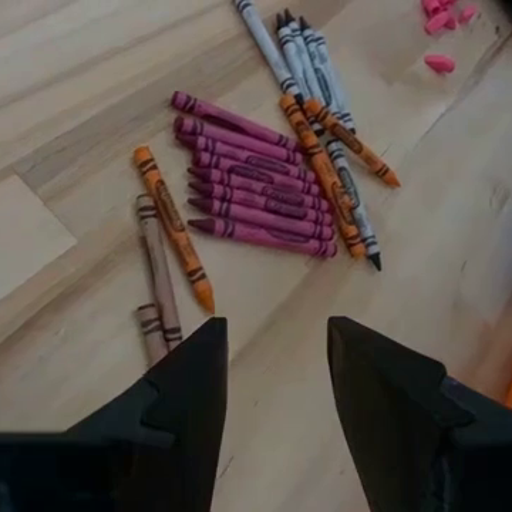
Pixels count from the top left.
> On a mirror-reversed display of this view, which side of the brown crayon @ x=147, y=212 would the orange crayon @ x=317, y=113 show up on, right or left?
left
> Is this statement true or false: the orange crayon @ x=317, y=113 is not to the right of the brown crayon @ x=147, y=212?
false
